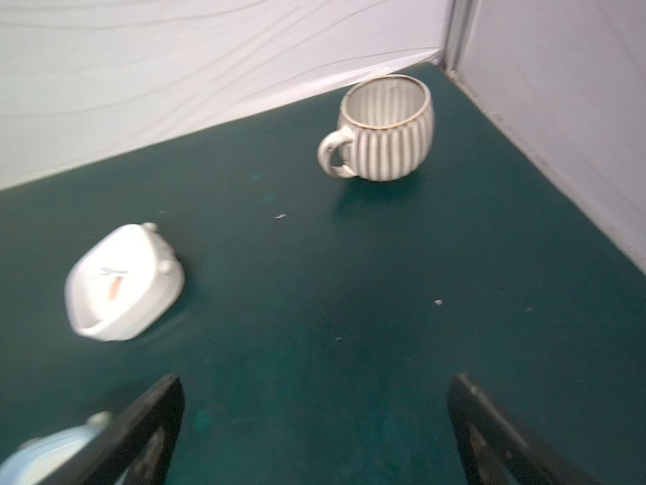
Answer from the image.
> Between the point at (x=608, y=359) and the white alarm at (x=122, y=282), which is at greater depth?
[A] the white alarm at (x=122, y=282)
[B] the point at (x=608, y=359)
A
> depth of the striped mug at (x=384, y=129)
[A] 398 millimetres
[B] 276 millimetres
B
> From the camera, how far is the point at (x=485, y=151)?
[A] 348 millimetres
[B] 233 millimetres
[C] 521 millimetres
A
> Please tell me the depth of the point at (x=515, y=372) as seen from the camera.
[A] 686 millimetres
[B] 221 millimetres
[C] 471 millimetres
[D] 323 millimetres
B
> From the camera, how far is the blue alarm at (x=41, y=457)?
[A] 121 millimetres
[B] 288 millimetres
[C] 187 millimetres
C
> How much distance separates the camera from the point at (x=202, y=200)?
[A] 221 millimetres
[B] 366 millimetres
B
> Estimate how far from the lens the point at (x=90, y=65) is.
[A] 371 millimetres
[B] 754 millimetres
A
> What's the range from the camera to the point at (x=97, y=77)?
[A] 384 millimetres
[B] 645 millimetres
A
